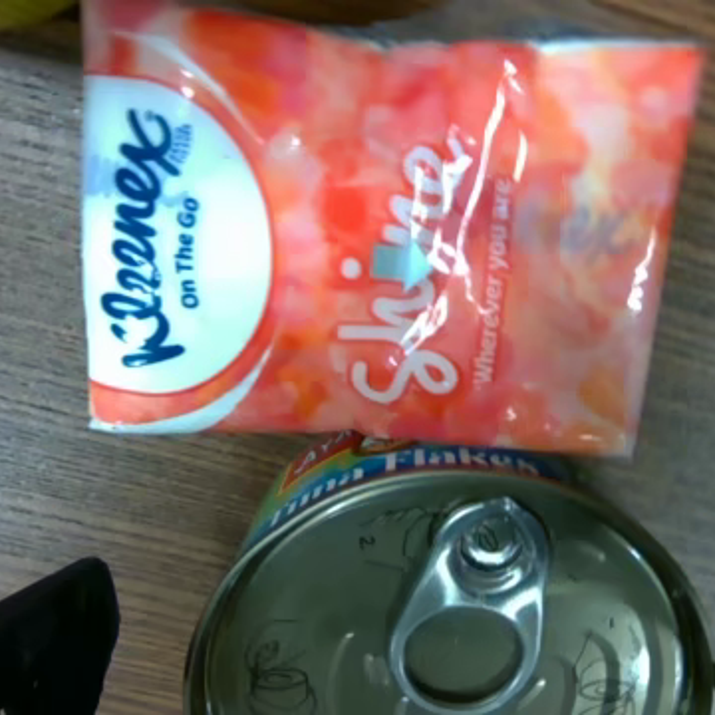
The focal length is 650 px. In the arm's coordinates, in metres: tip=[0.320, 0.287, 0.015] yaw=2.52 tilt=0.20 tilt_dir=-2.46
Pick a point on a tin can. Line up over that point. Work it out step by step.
Tin can: pixel (463, 604)
Spot straight below the gripper: (425, 592)
Offset right in the picture ≈ 0.005 m
Offset up in the picture ≈ 0.003 m
Picture right, in the arm's axes = (cos(yaw), sin(yaw)) = (cos(2.52), sin(2.52)) = (-0.813, 0.582)
Picture up, in the arm's axes = (-sin(yaw), cos(yaw)) = (-0.582, -0.813)
Move = offset right × picture right + offset up × picture up = 0.005 × (-0.813, 0.582) + 0.003 × (-0.582, -0.813) = (-0.006, 0.000) m
Goal = tip + move = (0.320, 0.287) + (-0.006, 0.000) = (0.314, 0.287) m
Distance to move = √((-0.006)² + 0.000²) = 0.006 m
Lined up to begin with (within 0.02 m)? 0.006 < 0.02, so yes
